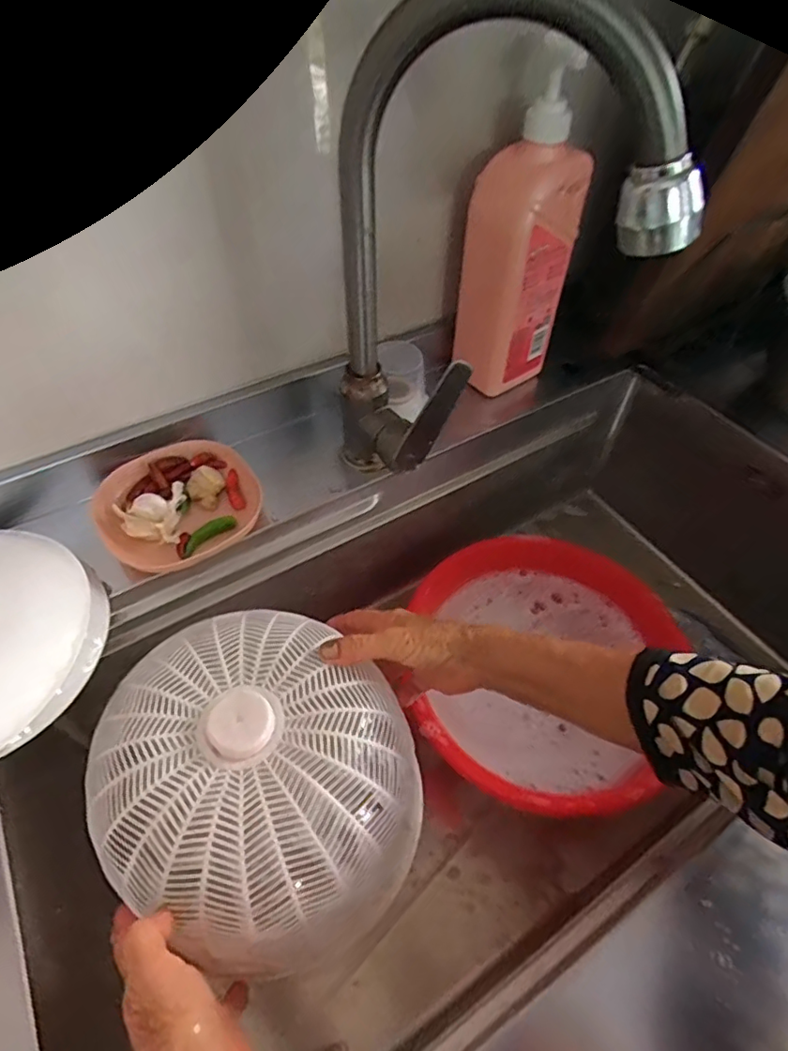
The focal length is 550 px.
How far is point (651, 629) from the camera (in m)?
0.52
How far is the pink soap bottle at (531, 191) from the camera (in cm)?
50.4
